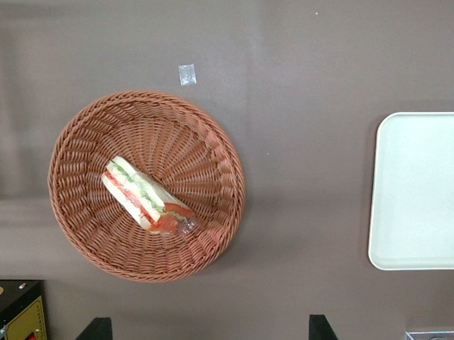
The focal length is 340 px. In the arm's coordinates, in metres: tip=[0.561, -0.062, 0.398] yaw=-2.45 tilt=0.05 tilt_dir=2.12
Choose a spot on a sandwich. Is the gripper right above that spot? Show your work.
Sandwich: at (148, 196)
Going straight down, the gripper lands at: (225, 181)
Error right in the picture ~ -0.103 m
Error up in the picture ~ -0.008 m
Picture right, in the arm's axes = (cos(yaw), sin(yaw)) = (cos(-2.45), sin(-2.45)) = (-0.770, -0.638)
Picture up, in the arm's axes = (-sin(yaw), cos(yaw)) = (0.638, -0.770)
Move = error right * picture right + error up * picture up = -0.103 * (-0.770, -0.638) + (-0.008) * (0.638, -0.770) = (0.074, 0.072) m
Target = tip + move = (0.561, -0.062) + (0.074, 0.072) = (0.635, 0.010) m
Length of the move = sqrt(0.074**2 + 0.072**2) = 0.103 m
Lined up (within 0.02 m)? 0.103 >= 0.02, so no
